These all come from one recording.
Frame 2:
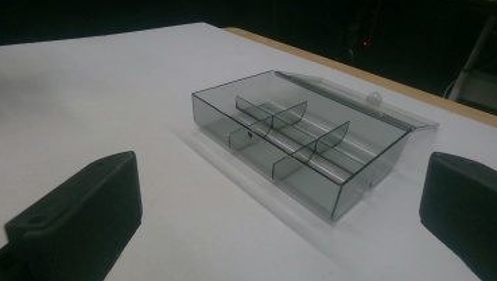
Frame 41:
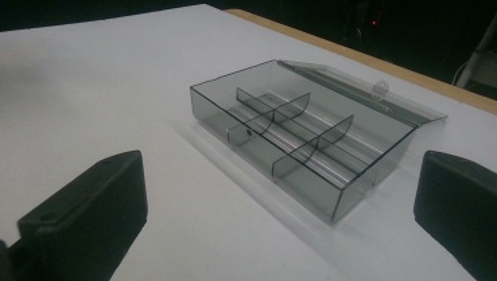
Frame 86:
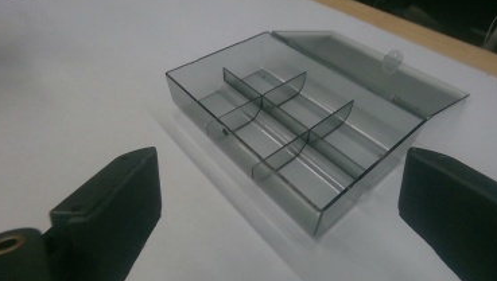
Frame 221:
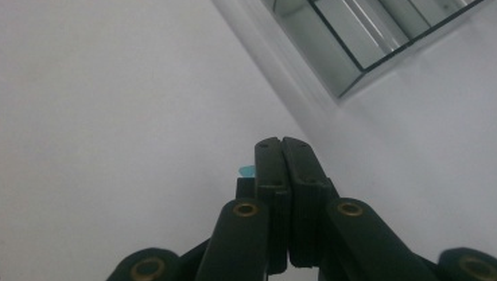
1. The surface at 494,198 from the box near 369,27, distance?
12cm
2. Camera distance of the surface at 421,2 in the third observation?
173cm
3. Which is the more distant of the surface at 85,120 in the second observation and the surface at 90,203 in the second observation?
The surface at 85,120 in the second observation
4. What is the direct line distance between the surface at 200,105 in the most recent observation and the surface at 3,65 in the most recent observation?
11cm
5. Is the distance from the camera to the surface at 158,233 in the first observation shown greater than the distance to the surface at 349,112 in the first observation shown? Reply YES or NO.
NO
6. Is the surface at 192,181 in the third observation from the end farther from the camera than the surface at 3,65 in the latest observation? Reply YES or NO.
YES
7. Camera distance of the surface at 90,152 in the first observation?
28cm
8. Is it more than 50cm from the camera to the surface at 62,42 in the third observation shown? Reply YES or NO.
NO
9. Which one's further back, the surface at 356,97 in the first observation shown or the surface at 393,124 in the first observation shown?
The surface at 356,97 in the first observation shown
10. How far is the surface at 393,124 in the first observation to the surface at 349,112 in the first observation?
5cm
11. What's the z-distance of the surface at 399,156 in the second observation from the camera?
26cm
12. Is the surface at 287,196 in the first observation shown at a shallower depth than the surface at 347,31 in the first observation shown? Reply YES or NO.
YES
